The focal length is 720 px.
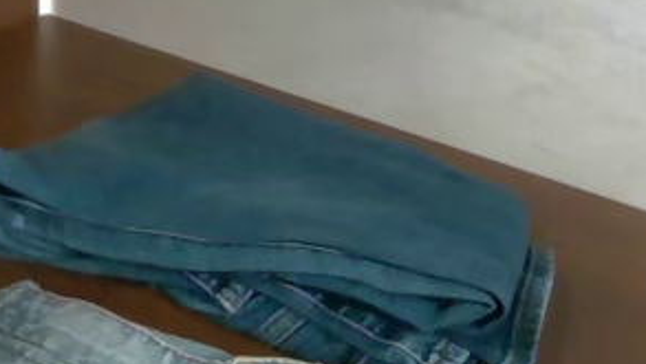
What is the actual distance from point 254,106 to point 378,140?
10.0 cm

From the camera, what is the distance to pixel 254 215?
382 millimetres

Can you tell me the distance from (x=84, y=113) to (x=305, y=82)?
0.202 m

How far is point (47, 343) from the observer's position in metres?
0.296

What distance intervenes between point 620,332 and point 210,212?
261 mm

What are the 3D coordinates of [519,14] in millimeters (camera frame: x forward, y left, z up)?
(573, -159, 135)

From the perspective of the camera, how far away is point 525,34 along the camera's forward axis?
57.6 centimetres

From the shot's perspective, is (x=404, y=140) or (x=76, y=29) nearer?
(x=404, y=140)

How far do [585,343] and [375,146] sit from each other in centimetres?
20.5

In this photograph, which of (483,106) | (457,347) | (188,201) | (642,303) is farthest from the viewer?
(483,106)

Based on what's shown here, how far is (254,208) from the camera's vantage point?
15.46 inches

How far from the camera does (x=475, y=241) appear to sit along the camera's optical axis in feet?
1.353

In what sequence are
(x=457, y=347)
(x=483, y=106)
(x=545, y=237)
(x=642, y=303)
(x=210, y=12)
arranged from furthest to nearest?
(x=210, y=12) > (x=483, y=106) > (x=545, y=237) > (x=642, y=303) > (x=457, y=347)

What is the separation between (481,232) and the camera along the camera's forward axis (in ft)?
1.398

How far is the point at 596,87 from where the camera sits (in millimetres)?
570

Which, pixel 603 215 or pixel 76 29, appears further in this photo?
pixel 76 29

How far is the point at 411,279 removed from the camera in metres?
0.346

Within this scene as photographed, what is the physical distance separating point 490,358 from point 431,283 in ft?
0.160

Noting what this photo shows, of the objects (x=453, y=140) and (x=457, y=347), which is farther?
(x=453, y=140)

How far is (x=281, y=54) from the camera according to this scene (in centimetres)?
67.1

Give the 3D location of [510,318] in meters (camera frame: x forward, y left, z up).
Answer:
(0.368, -0.098, -0.072)

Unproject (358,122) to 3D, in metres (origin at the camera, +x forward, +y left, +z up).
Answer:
(0.652, -0.033, 0.054)

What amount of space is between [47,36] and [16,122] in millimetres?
195
